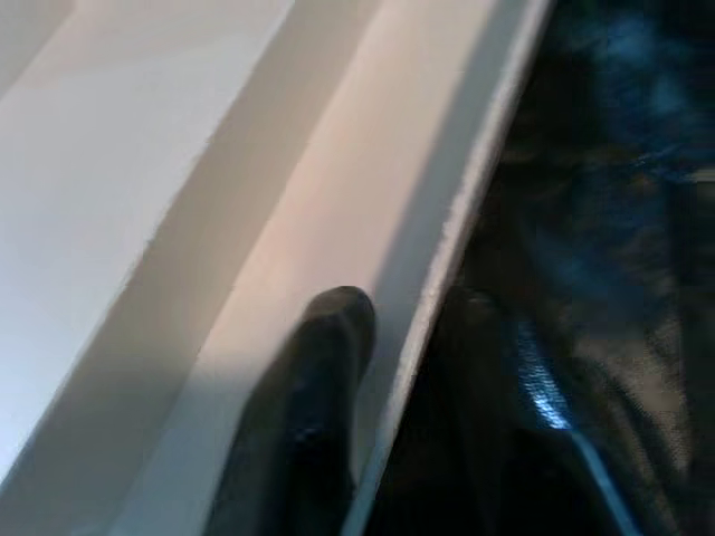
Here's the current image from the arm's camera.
Tell which is farther away: the spot at pixel (135,500) or the spot at pixel (455,47). Answer: the spot at pixel (455,47)
Where along the depth axis is the spot at pixel (205,415), counting from the camera? Round it. Answer: 11 cm
whats closer to the camera the spot at pixel (694,438) or the spot at pixel (307,216) Answer: the spot at pixel (694,438)
Depth reading at the spot at pixel (325,160)? Round it. Answer: 15 cm
